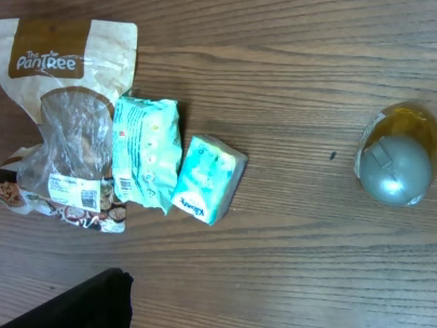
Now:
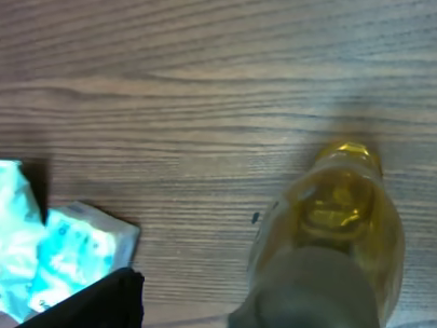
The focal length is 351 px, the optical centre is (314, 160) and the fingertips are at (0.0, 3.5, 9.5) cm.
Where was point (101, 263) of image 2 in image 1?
[226, 175]
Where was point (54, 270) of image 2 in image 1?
[192, 178]
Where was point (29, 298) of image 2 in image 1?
[171, 197]
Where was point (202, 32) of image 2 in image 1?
[308, 19]
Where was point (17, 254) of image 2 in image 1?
[164, 167]
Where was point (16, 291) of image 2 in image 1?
[163, 192]
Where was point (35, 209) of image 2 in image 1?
[178, 137]
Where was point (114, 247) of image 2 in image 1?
[234, 166]
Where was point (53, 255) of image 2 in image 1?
[193, 167]
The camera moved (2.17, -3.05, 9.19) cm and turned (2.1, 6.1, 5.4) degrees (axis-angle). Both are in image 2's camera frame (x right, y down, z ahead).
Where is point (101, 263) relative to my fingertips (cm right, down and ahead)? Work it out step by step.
In image 1: (226, 175)
Lens distortion: small
With the camera's turn undone = (226, 175) rotated by (-2.1, -6.1, -5.4) degrees = (187, 199)
Parallax in x = 187 - 101 = 86 px
Pixels from centre = 187 - 314 = -127 px
Depth = (focal length · move right - pixels from centre · move ahead) / parallax = (351 · 2.17 - (-127) · 9.19) / 86 = (761.67 - (-1167.13)) / 86 = 1928.8 / 86 = 22.4 cm
Right of the camera ≈ -13.7 cm
Down from the camera ≈ 6.7 cm
From the fingertips = (right, down, depth) - fingertips = (-13.7, 6.7, 22.4) - (0.0, 3.5, 9.5) = (-13.7, 3.2, 12.9) cm
If I closed now, would that point be between the fingertips? no
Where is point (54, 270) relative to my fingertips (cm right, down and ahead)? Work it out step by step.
In image 1: (192, 178)
Lens distortion: small
With the camera's turn undone = (192, 178) rotated by (-2.1, -6.1, -5.4) degrees = (151, 206)
Parallax in x = 151 - 54 = 97 px
Pixels from centre = 151 - 314 = -163 px
Depth = (focal length · move right - pixels from centre · move ahead) / parallax = (351 · 2.17 - (-163) · 9.19) / 97 = (761.67 - (-1497.97)) / 97 = 2259.64 / 97 = 23.3 cm
Right of the camera ≈ -17.5 cm
Down from the camera ≈ 7.4 cm
From the fingertips = (right, down, depth) - fingertips = (-17.5, 7.4, 23.3) - (0.0, 3.5, 9.5) = (-17.5, 3.9, 13.8) cm
If I closed now, would that point be between the fingertips? no
